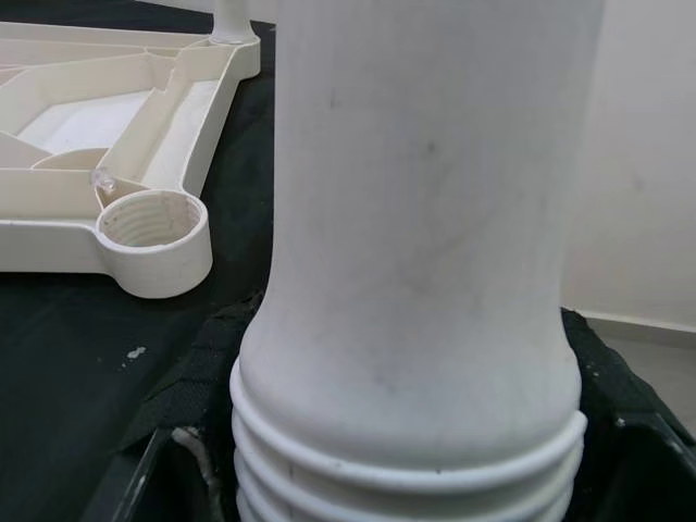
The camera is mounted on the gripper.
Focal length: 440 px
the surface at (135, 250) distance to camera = 24 centimeters
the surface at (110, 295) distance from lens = 26 centimeters
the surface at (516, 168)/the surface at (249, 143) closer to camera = the surface at (516, 168)
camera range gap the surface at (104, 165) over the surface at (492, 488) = 23 centimeters
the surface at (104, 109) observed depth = 42 centimeters
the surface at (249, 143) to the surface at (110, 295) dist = 19 centimeters
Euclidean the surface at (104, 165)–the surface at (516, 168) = 30 centimeters
